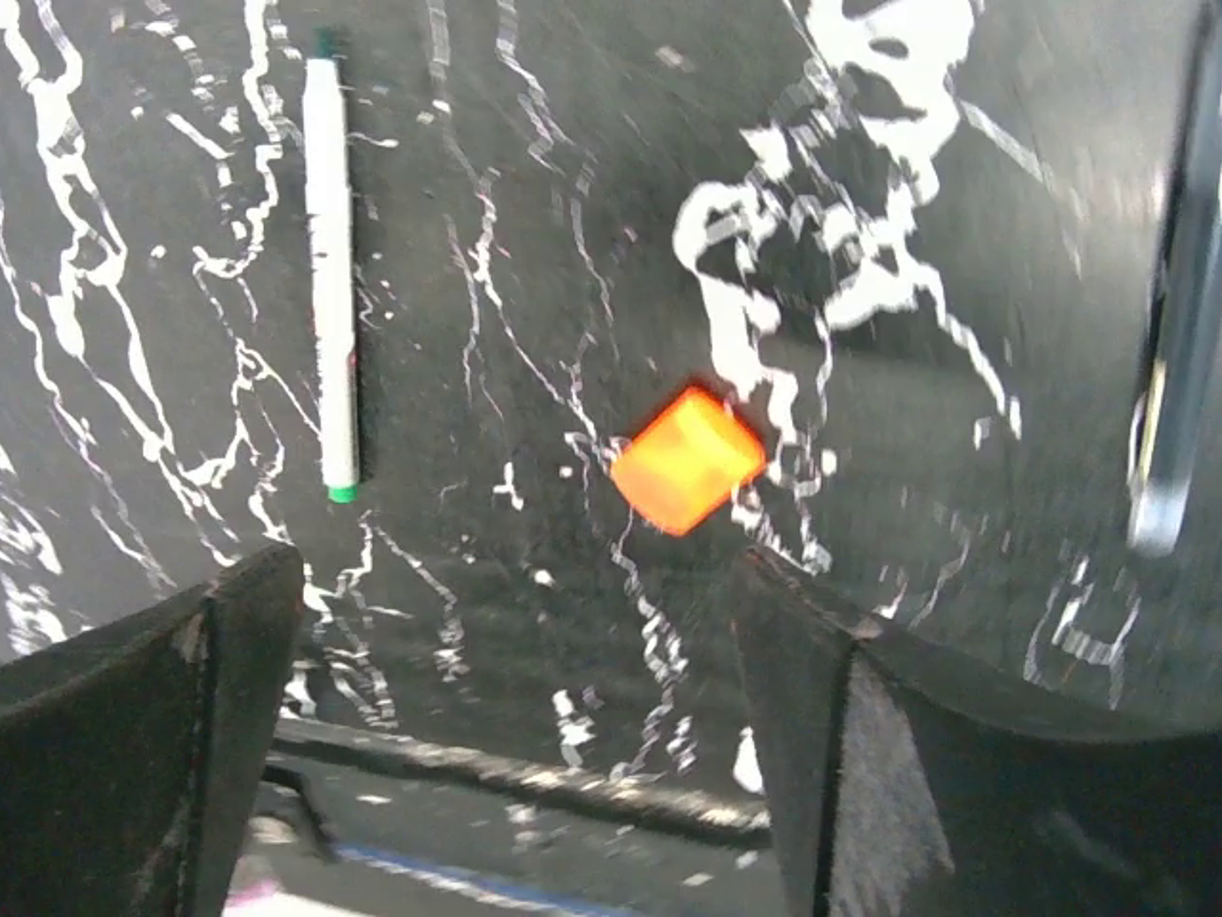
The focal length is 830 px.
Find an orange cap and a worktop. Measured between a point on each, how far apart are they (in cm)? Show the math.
Orange cap: pixel (686, 459), depth: about 20.8 cm
Worktop: pixel (35, 289), depth: about 26.9 cm
Offset in the image plane: about 21.1 cm
Depth offset = 26.9 - 20.8 = 6.1 cm
Total distance = sqrt(offset in the image plane^2 + depth offset^2) = sqrt(21.1^2 + 6.1^2) = 22.0 cm
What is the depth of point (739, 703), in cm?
26.6
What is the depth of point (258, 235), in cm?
22.9
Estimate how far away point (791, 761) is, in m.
0.111
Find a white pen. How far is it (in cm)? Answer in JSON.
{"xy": [338, 270], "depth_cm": 21.8}
